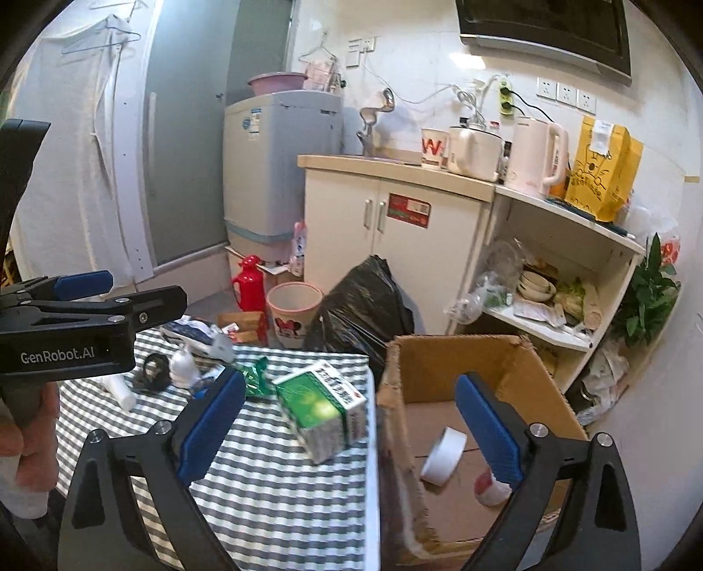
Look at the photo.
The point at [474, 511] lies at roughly 25 centimeters from the camera.
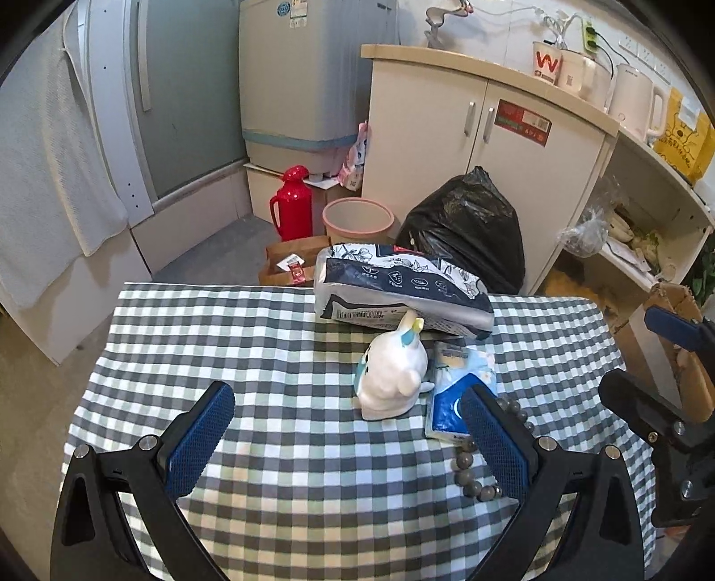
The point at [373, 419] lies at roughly 18 centimeters from the camera.
